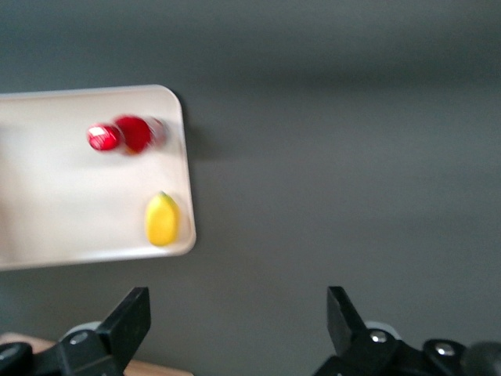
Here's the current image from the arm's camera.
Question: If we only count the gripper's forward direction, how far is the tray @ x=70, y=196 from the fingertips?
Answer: 31.9 cm

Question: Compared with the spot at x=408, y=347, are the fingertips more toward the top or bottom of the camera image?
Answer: top

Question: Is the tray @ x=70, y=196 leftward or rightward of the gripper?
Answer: left

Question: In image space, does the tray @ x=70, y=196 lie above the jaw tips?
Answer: yes

